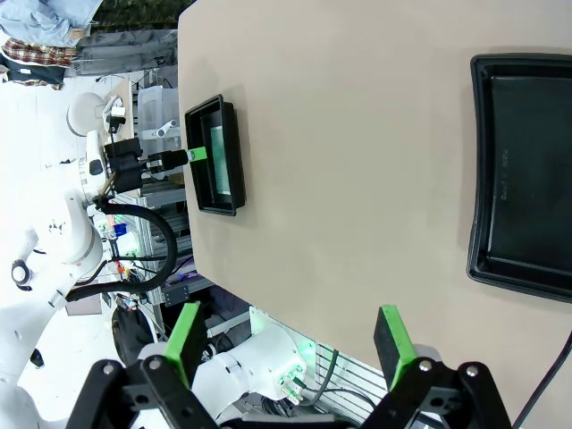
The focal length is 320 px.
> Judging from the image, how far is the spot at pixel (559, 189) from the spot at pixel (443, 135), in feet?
0.4 ft.
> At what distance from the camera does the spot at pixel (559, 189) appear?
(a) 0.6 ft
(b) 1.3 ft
(a) 0.6 ft
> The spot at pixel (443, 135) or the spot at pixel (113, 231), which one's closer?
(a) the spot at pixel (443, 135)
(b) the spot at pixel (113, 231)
(a) the spot at pixel (443, 135)
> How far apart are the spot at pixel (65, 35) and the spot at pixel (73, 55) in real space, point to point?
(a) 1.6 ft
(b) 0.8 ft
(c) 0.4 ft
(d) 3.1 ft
(a) 1.6 ft
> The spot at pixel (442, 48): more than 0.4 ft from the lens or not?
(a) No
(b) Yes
(b) Yes
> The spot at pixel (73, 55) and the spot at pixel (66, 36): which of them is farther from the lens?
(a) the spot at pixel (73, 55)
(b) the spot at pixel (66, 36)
(a) the spot at pixel (73, 55)
